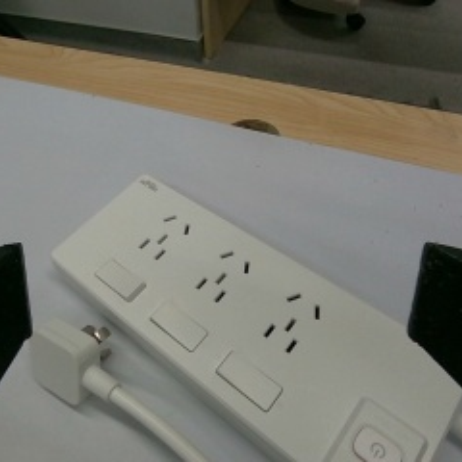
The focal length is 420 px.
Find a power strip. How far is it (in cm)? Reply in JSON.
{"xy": [307, 366], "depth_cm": 19.6}
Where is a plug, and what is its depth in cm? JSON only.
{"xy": [66, 347], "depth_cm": 19.8}
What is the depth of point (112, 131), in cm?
35.3
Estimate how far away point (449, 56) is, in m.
1.364
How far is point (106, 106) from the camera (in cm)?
37.4
